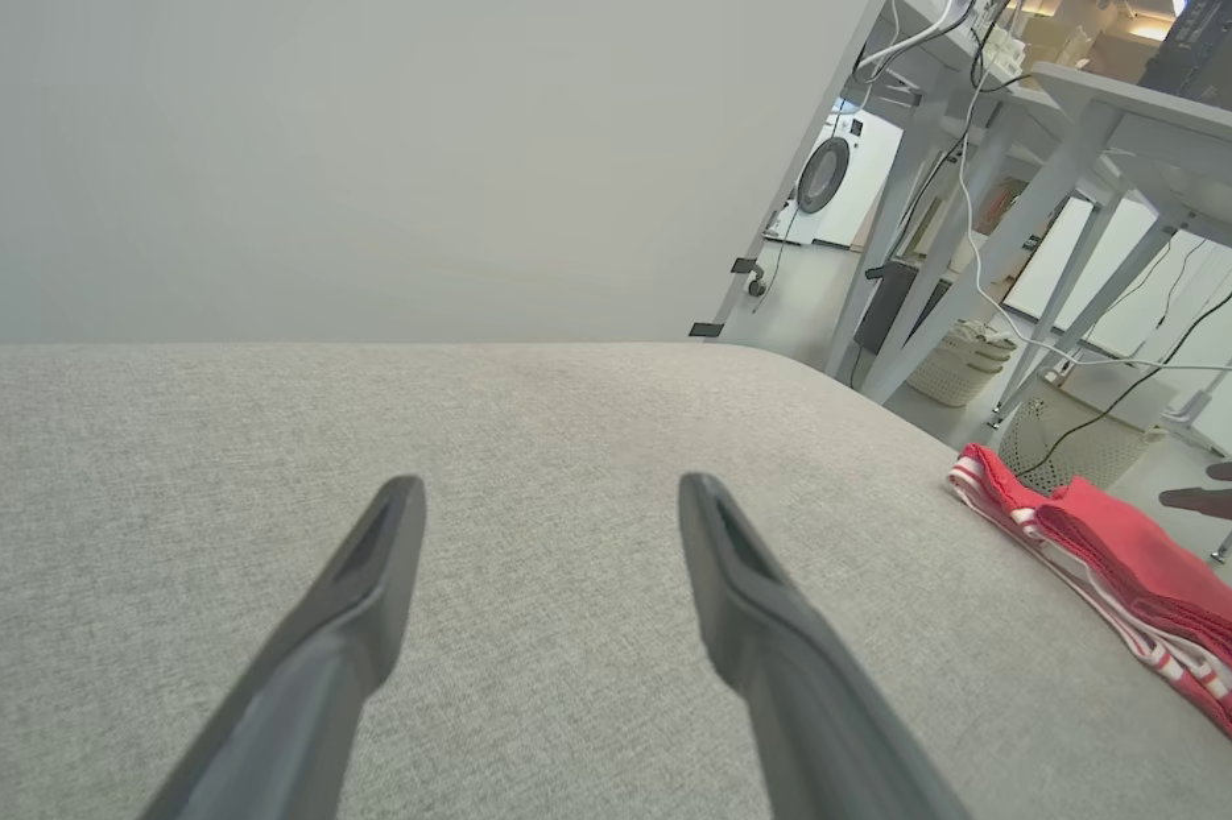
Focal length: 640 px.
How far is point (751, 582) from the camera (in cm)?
7.9
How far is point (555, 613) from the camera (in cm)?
20.7
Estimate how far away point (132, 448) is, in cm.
21.7
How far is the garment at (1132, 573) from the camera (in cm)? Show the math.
Physical size: about 5.9 cm
Endpoints: (1098, 613), (1166, 535)
Size in pixels = sqrt((1166 - 1098)^2 + (613 - 535)^2) = 103 px
Distance from the camera = focal length * physical size / size in pixels = 640 * 5.9 / 103 = 36.7 cm
